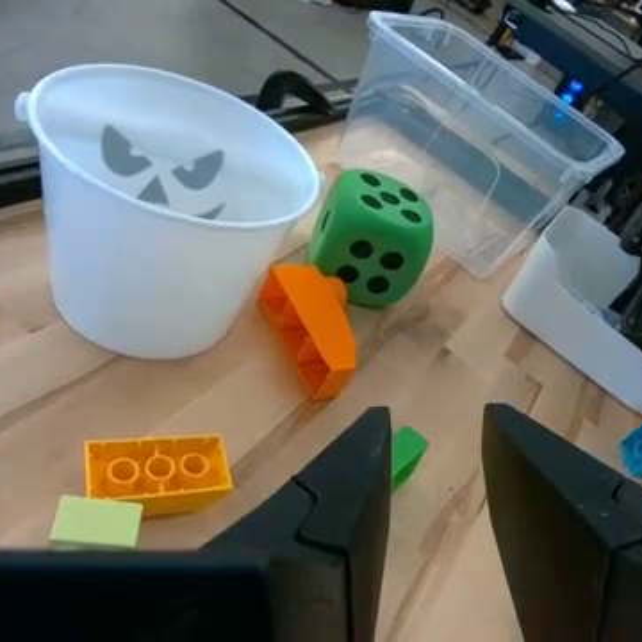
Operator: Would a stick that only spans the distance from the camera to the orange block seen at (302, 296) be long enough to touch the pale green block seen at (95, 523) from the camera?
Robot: yes
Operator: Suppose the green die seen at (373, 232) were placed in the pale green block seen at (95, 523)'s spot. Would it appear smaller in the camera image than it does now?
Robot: no
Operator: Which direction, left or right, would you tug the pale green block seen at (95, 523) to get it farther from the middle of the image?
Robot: left
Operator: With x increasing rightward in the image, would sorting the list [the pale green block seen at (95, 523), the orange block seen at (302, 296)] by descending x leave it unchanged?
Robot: no
